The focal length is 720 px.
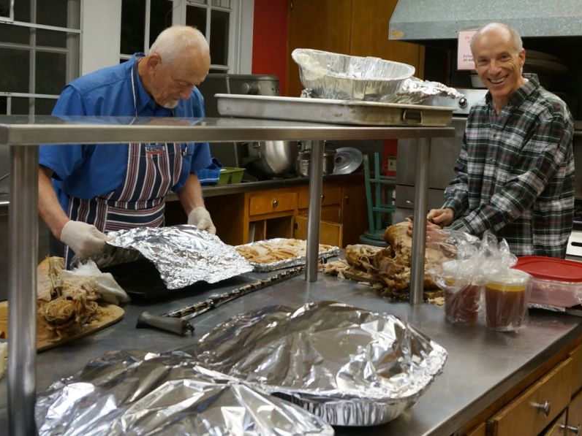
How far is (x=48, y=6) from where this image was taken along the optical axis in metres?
4.10

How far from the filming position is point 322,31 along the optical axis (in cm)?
537

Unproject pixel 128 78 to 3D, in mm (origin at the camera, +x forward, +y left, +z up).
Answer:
(2494, 564, 484)

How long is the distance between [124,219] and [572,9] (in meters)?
2.62

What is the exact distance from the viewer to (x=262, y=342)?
132 cm

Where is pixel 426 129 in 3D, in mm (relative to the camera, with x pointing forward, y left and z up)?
(1886, -356, 232)

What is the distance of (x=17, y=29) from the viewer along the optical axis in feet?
13.0

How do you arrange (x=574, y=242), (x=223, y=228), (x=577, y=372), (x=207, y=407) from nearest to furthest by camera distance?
1. (x=207, y=407)
2. (x=577, y=372)
3. (x=574, y=242)
4. (x=223, y=228)

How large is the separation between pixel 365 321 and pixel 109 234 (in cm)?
98

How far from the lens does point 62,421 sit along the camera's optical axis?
1.05m

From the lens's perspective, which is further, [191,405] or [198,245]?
[198,245]

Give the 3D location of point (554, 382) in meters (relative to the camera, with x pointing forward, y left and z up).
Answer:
(1.84, -0.68, -0.42)

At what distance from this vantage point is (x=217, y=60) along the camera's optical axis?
17.0ft

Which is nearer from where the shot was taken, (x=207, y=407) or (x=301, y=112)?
(x=207, y=407)

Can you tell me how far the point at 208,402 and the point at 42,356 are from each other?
562mm

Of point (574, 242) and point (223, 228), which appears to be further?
point (223, 228)

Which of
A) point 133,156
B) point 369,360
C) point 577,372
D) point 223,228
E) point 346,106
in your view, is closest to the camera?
point 369,360

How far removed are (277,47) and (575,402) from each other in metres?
4.05

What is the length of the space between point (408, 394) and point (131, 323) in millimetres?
781

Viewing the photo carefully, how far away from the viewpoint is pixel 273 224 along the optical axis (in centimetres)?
491

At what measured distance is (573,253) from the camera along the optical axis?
12.6 ft

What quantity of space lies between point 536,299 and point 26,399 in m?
1.43

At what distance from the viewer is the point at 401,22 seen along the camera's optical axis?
14.3ft
